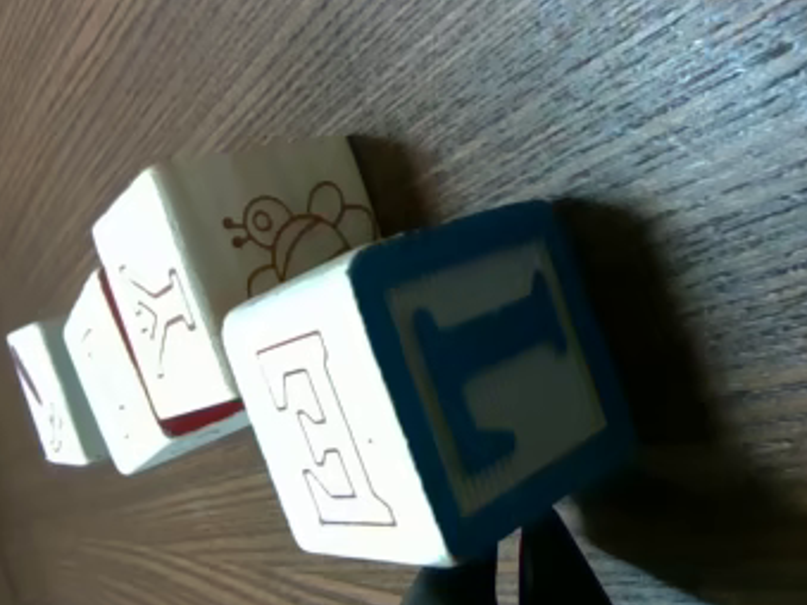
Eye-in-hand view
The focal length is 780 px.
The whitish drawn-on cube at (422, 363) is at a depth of 0.07 metres.
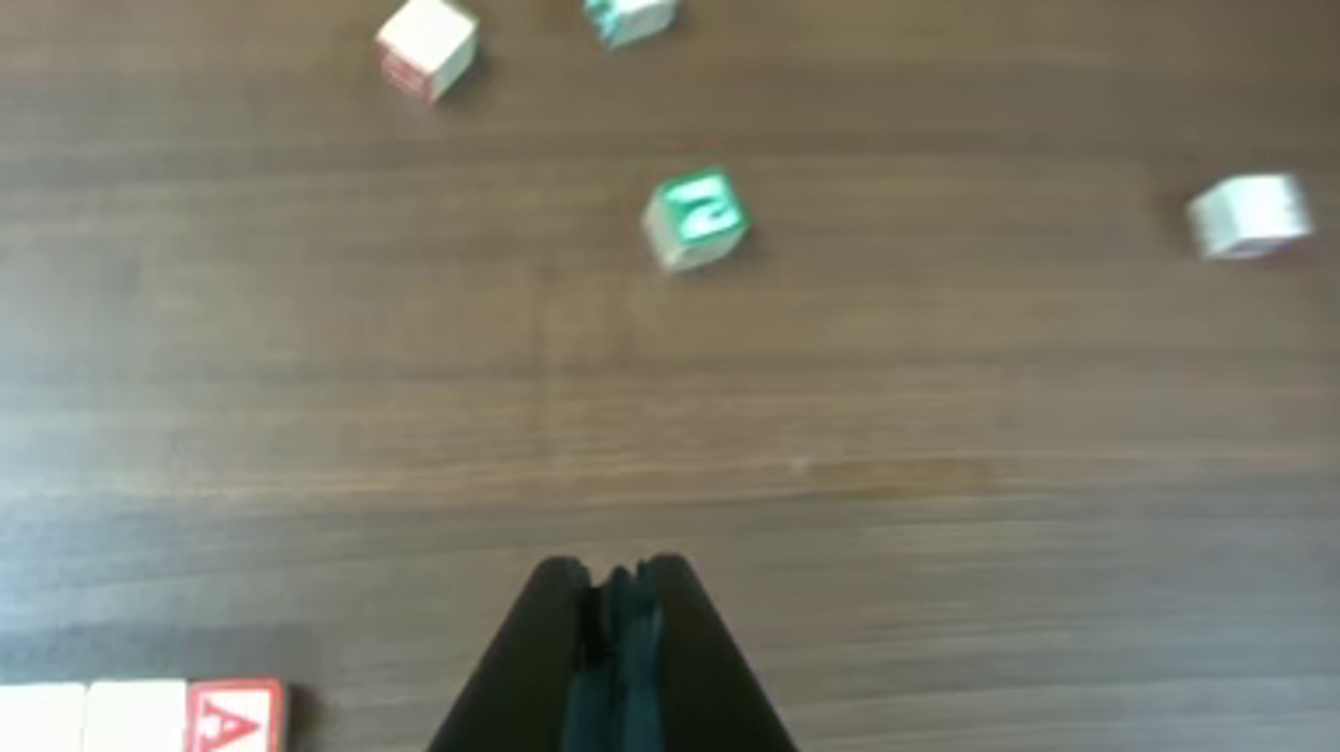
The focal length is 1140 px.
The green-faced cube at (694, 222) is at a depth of 0.47 metres.
